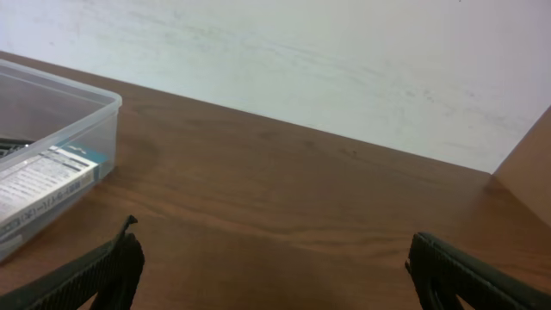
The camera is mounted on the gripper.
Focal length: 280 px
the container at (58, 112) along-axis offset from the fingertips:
0.253 m
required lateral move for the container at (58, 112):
left
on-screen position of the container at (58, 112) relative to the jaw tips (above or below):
above
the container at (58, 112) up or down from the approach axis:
down
